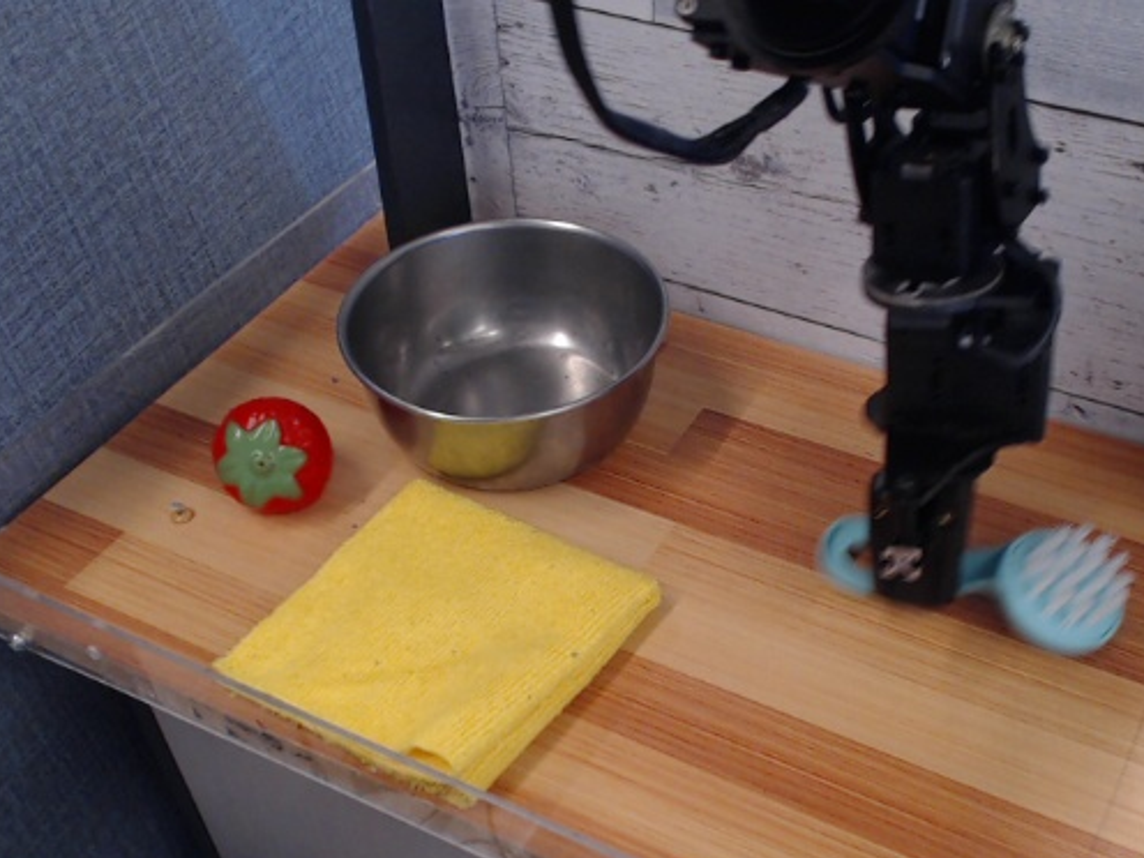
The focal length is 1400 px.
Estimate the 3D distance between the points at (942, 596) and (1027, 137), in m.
0.139
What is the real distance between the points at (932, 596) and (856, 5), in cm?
20.8
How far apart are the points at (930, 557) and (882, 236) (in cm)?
10.2
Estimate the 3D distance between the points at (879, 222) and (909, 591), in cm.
11.9
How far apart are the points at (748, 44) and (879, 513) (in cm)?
15.2
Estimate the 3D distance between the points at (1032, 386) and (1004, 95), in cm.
8.3
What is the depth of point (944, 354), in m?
0.402
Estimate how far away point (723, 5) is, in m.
0.312
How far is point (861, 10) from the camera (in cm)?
28.5
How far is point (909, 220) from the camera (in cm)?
38.7
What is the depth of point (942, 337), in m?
0.400
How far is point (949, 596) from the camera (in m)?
0.437
